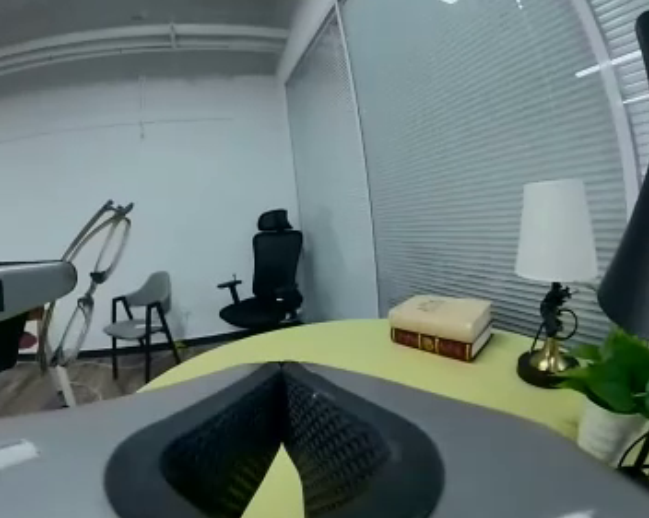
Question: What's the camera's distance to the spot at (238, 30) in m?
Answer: 1.79 meters

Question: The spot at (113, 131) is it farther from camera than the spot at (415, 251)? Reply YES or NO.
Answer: YES

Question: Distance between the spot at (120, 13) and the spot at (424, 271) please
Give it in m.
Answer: 3.25 meters

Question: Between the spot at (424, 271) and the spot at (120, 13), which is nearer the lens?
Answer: The spot at (424, 271)

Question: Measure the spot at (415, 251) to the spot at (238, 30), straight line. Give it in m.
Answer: 2.24 meters

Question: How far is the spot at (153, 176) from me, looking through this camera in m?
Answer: 2.11 meters

